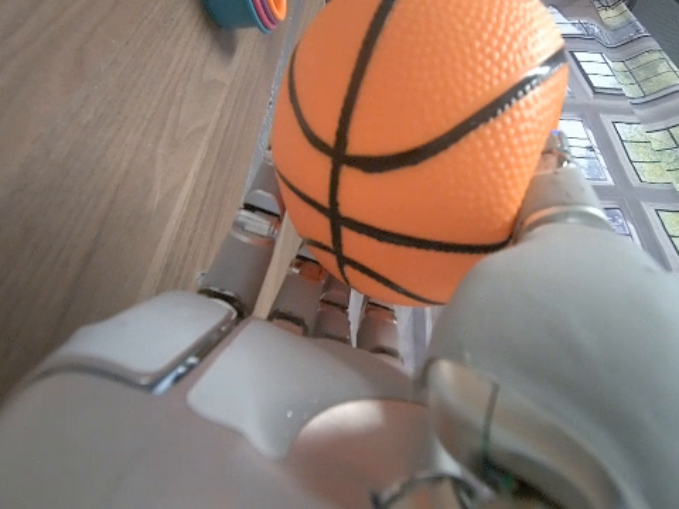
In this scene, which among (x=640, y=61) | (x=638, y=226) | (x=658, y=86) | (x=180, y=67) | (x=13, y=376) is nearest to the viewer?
(x=13, y=376)

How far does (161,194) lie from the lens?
9.07 inches

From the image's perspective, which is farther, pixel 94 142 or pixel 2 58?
pixel 94 142

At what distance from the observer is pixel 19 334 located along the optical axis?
14.5cm

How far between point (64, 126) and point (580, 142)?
0.821 metres

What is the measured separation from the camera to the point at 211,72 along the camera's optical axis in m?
0.300

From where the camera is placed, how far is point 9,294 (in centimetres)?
14.3

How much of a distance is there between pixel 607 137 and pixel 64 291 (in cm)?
89.8

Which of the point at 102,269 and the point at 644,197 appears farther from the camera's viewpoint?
the point at 644,197

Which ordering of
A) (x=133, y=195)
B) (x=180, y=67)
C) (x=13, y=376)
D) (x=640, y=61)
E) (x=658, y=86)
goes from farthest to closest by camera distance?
(x=640, y=61)
(x=658, y=86)
(x=180, y=67)
(x=133, y=195)
(x=13, y=376)

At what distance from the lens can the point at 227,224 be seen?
1.014 feet

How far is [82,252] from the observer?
0.571ft

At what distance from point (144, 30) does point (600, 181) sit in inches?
28.76

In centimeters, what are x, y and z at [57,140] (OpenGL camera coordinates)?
(-13.5, 5.0, -16.7)

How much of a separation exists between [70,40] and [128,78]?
0.114 feet

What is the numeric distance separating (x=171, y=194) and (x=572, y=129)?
0.796m

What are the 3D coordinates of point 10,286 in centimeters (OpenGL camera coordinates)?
(-13.6, -1.3, -14.4)

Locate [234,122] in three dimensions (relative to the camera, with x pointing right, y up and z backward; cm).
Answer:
(-10.5, 12.3, -33.4)

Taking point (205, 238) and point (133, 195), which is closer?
point (133, 195)

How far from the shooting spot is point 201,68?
286 mm

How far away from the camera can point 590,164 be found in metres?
0.603

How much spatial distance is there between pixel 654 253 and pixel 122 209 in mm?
730

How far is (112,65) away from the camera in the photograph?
0.200m
